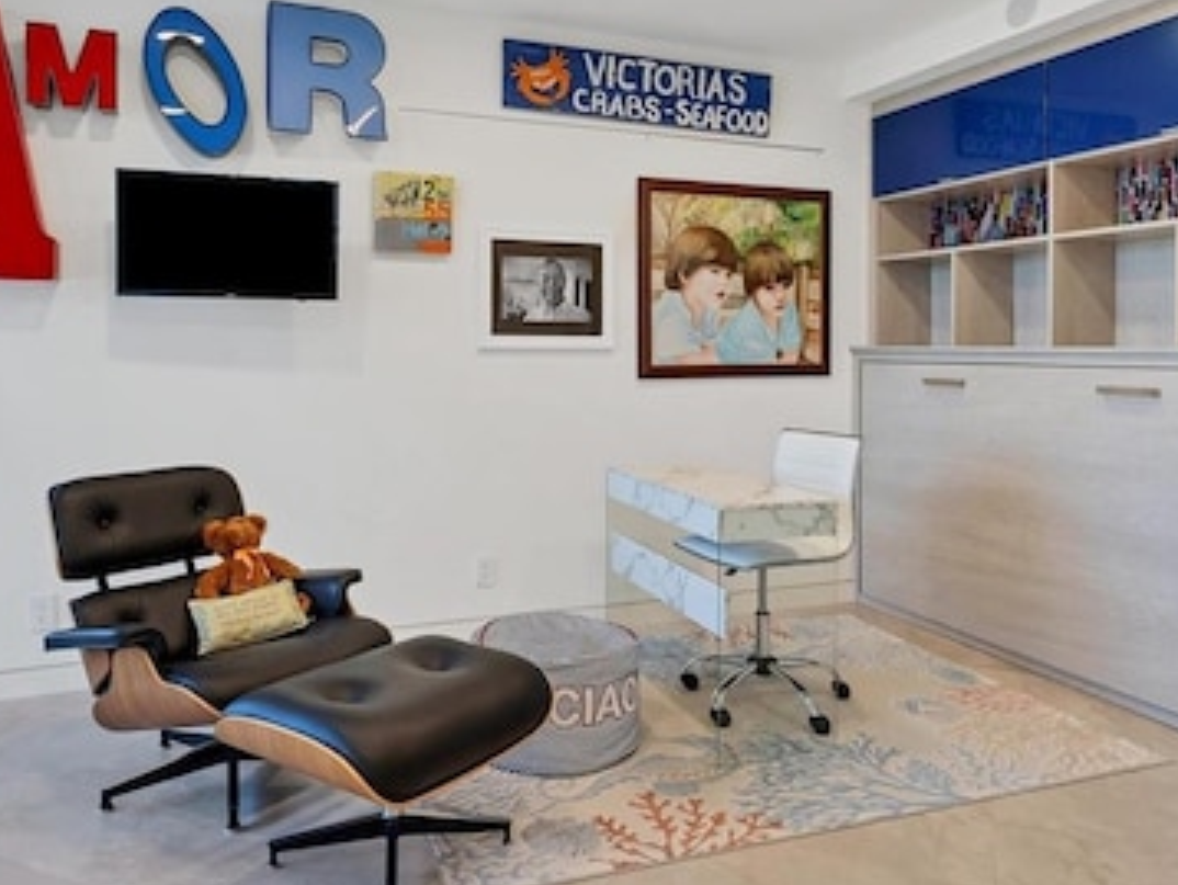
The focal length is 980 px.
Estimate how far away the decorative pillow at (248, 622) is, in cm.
279.1
